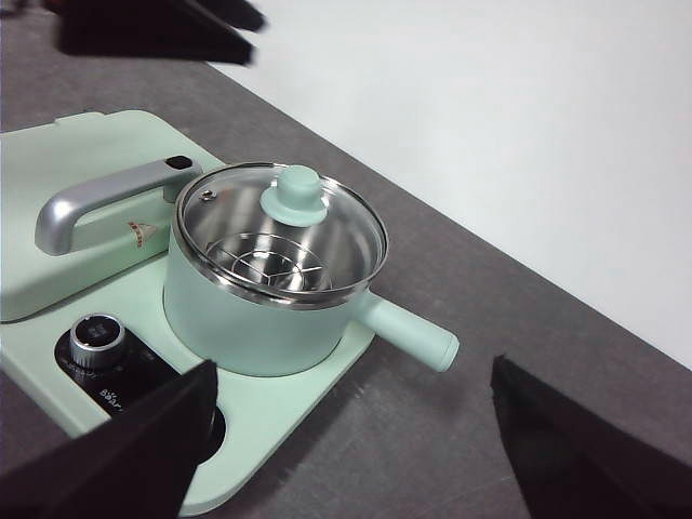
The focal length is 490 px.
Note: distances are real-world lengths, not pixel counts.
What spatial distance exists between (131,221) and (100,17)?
0.595 ft

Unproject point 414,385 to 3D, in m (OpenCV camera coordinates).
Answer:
(0.059, 0.127, 0.484)

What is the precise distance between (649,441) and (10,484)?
24.55 inches

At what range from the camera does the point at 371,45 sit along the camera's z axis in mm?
712

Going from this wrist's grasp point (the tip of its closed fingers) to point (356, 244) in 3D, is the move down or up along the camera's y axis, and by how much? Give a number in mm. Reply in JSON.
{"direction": "up", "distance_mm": 40}

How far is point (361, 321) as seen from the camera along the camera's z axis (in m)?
0.380

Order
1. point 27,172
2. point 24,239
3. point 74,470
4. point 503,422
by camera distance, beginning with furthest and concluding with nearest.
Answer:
1. point 27,172
2. point 24,239
3. point 503,422
4. point 74,470

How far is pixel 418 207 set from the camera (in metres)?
0.744

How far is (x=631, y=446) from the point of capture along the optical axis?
8.1 cm

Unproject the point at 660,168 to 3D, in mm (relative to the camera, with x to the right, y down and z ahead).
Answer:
(374, -110, 600)

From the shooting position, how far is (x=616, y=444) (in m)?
0.081

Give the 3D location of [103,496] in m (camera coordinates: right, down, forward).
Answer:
(-0.039, 0.037, 0.076)

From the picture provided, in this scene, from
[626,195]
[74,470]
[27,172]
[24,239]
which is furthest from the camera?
[626,195]

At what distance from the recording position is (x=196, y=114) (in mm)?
720

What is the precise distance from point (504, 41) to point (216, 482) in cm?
59.7

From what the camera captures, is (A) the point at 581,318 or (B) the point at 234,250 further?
(A) the point at 581,318

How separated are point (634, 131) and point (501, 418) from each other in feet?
1.981

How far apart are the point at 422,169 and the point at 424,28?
194mm

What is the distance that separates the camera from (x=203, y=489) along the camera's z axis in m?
0.296

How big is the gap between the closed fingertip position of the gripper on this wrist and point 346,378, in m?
0.349

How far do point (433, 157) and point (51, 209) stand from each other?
0.527 meters

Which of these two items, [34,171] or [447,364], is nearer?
[447,364]

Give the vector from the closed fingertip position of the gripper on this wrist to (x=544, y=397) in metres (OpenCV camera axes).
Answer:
(0.037, -0.002, -0.025)

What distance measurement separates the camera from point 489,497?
421 mm

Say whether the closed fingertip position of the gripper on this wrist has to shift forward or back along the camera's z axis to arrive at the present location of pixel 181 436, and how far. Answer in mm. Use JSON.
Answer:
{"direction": "back", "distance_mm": 22}

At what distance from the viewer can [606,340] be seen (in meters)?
0.654
